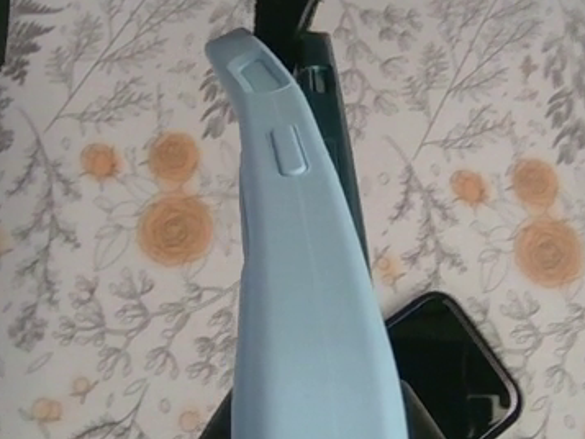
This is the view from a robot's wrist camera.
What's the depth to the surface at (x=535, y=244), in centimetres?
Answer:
The surface at (x=535, y=244) sits about 39.0 cm away.
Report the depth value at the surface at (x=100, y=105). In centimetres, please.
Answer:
39.1 cm, roughly.
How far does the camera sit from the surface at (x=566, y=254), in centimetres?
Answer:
It's about 39.0 cm away.
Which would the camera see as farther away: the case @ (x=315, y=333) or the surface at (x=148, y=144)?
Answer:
The surface at (x=148, y=144) is more distant.
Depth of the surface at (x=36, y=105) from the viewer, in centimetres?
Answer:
That's 38.8 cm.
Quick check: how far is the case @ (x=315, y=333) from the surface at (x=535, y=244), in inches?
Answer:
The distance is about 13.5 in.
